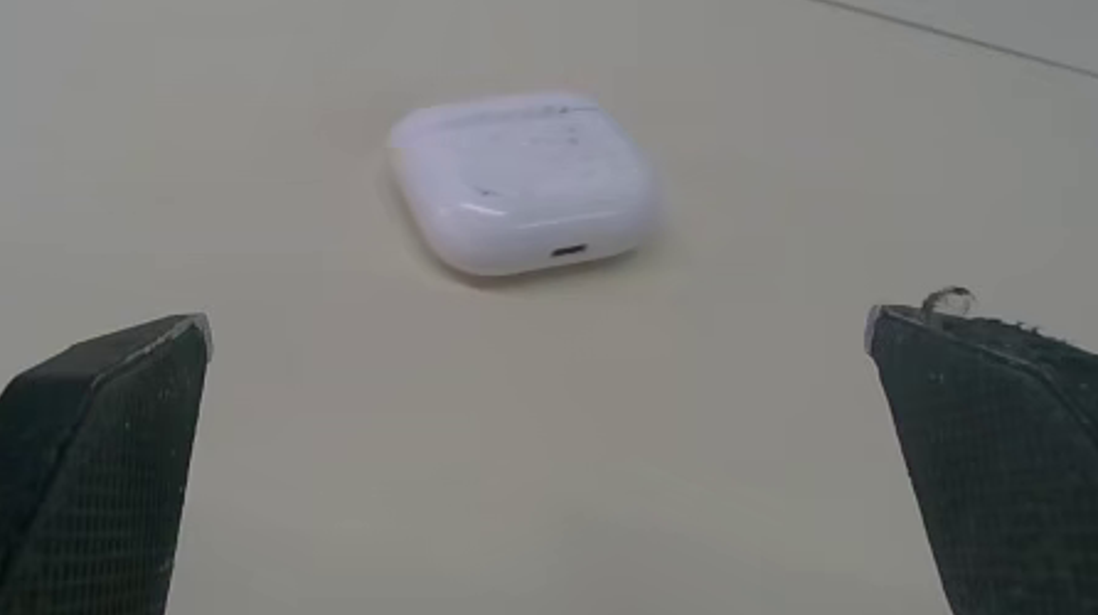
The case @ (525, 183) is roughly 0.05 m across.
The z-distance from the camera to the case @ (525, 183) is 0.18 m.
